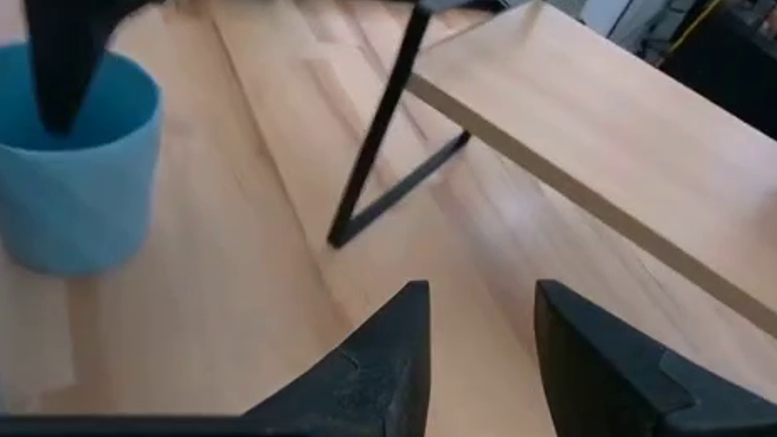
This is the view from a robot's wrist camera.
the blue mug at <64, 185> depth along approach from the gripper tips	5.4in
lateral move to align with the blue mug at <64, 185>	left: 7.1in
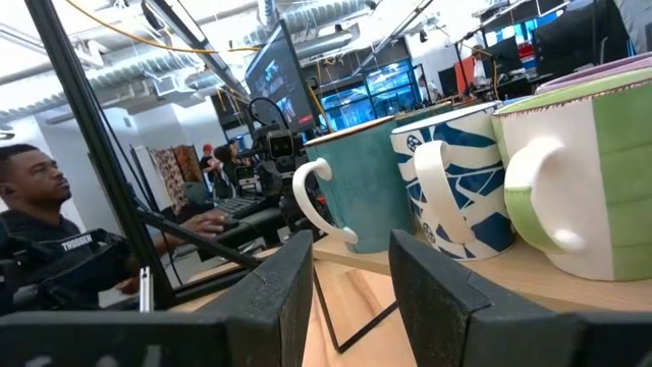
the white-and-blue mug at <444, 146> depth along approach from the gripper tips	4.6in
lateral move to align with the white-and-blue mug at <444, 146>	right: 2.7in
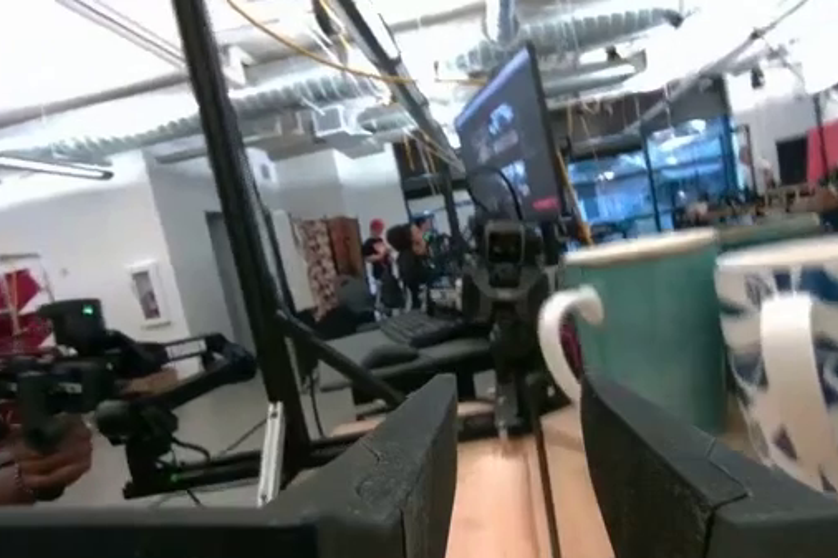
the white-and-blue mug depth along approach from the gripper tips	4.0in
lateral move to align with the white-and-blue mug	right: 4.9in
